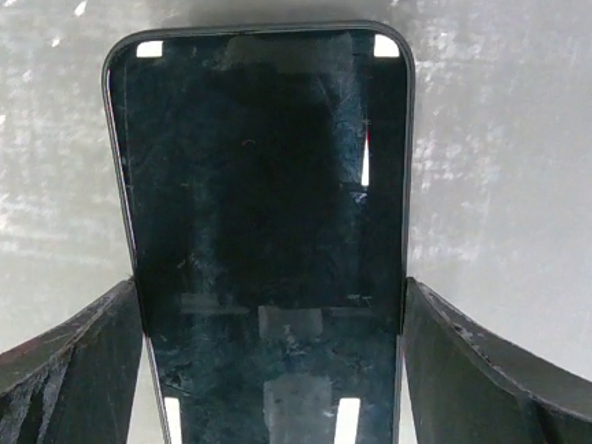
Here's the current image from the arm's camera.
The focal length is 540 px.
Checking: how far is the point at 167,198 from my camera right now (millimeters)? 130mm.
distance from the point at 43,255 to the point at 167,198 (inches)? 2.6in.
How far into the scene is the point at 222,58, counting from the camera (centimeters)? 12.0cm.
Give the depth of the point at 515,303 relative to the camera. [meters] 0.183m.
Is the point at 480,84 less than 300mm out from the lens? Yes.
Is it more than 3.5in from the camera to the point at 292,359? Yes.
